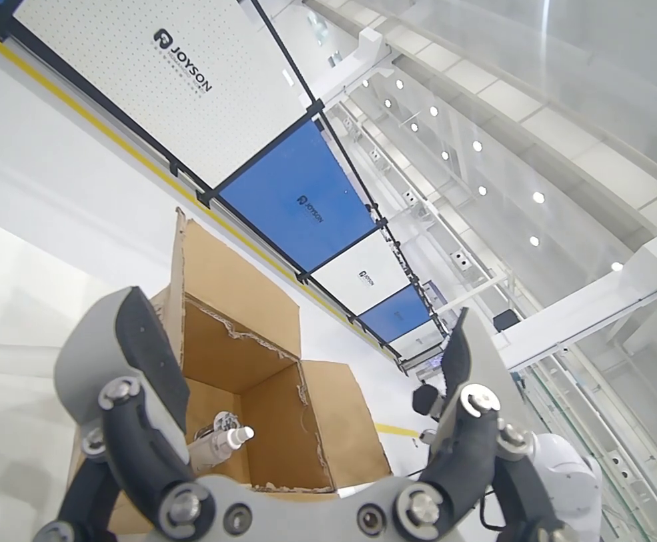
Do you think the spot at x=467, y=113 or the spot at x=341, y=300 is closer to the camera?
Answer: The spot at x=341, y=300.
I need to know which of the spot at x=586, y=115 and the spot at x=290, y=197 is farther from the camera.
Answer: The spot at x=586, y=115.
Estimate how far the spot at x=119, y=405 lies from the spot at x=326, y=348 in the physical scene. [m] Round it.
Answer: 3.1 m.
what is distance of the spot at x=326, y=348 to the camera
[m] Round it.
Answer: 3.0 m.
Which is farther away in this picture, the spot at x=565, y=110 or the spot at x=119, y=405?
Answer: The spot at x=565, y=110.
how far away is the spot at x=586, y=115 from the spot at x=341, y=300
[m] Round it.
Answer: 4.0 m.
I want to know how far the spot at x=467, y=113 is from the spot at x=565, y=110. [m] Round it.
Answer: 1.6 m.
